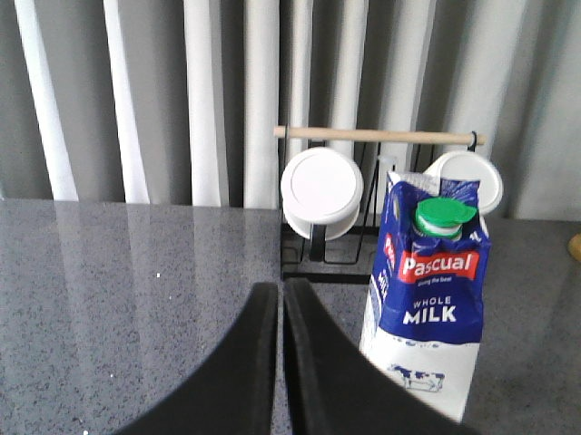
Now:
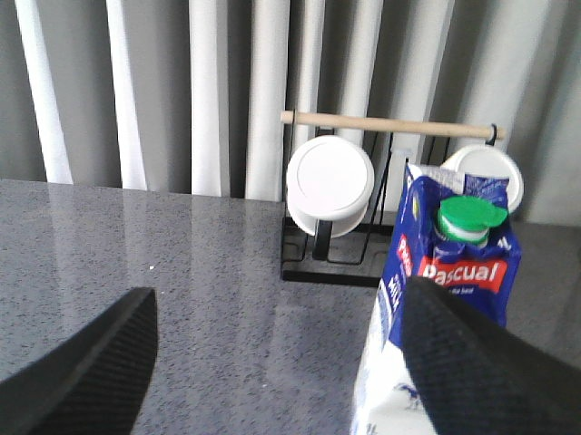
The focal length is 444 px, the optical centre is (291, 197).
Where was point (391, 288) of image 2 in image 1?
[380, 281]
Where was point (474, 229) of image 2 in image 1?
[447, 226]
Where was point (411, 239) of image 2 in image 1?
[394, 237]
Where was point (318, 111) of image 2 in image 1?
[309, 124]
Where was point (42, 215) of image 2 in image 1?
[50, 231]
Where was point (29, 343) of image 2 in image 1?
[48, 349]
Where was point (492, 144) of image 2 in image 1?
[473, 149]
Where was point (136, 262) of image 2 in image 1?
[143, 271]
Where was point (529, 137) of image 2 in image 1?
[511, 138]
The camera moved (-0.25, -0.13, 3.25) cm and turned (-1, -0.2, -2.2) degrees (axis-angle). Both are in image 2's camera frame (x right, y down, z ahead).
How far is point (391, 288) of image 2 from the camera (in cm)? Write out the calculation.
Same point in image 1: (380, 281)
Lens distortion: small
Corrected for the turn = (380, 281) rotated by (1, 0.2, 2.2) degrees = (378, 276)
Disparity in x = 378 - 391 = -13 px
Pixels from centre = 378 - 291 = 87 px
Depth = (focal length * move right - pixels from centre * move ahead) / disparity = (444 * (-0.25) - 87 * 3.25) / (-13) = (-111 - 282.75) / (-13) = -393.75 / (-13) = 30.3 cm
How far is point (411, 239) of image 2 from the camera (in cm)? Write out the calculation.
Same point in image 1: (394, 237)
Lens distortion: small
Corrected for the turn = (394, 237) rotated by (1, 0.2, 2.2) degrees = (394, 233)
Disparity in x = 394 - 411 = -17 px
Pixels from centre = 394 - 291 = 103 px
Depth = (focal length * move right - pixels from centre * move ahead) / disparity = (444 * (-0.25) - 103 * 3.25) / (-17) = (-111 - 334.75) / (-17) = -445.75 / (-17) = 26.2 cm
